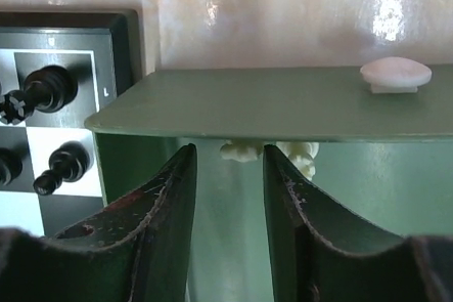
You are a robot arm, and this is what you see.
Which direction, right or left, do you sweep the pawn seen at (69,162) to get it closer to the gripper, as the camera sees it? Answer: right
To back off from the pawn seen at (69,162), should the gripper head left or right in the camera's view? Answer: right
